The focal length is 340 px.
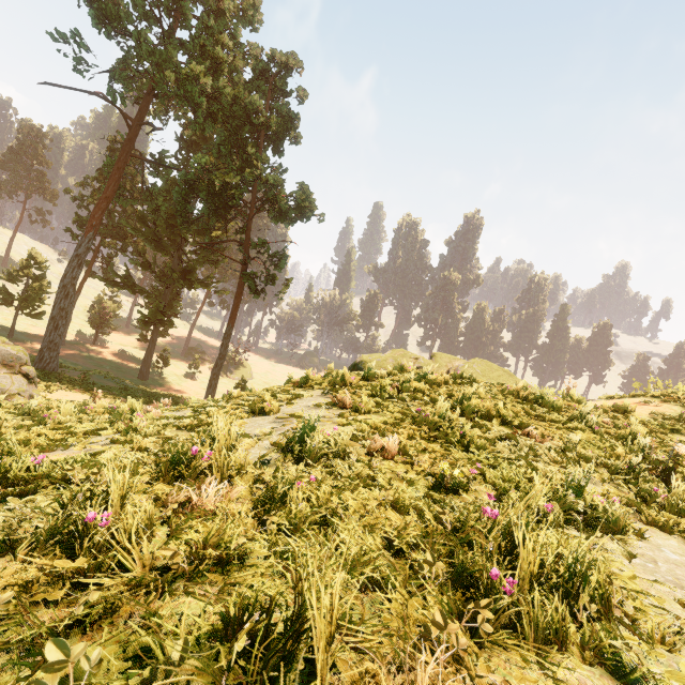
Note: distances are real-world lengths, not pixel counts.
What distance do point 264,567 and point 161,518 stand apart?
0.74 m

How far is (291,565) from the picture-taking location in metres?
1.48

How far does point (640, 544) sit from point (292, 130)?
3221 centimetres

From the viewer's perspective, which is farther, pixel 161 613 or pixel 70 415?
pixel 70 415

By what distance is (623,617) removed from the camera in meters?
1.68

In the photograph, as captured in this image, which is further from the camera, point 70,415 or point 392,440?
point 70,415

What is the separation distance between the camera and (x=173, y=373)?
47812 mm

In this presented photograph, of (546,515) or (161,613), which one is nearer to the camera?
(161,613)

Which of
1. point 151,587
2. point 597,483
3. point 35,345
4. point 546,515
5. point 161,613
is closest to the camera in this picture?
point 161,613

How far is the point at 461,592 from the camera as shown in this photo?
63.0 inches

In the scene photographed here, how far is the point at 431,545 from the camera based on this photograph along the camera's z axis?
1.91 m

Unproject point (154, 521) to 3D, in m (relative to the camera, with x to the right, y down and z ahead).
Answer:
(-1.06, 1.02, 1.94)

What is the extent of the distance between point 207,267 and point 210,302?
8.46 m

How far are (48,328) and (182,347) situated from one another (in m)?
46.3

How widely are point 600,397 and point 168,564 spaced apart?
1600 cm

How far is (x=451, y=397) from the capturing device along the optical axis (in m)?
7.10

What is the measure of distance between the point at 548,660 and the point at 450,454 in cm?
271

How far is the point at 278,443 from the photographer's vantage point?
3.78m

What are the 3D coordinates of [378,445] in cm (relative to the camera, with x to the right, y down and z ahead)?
(39, 113, 376)

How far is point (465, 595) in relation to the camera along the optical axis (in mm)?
1578

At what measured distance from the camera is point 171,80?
22953mm

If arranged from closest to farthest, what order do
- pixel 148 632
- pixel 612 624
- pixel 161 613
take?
pixel 148 632 → pixel 161 613 → pixel 612 624

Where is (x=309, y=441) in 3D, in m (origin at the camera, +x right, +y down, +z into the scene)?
(-0.31, 0.94, 3.25)
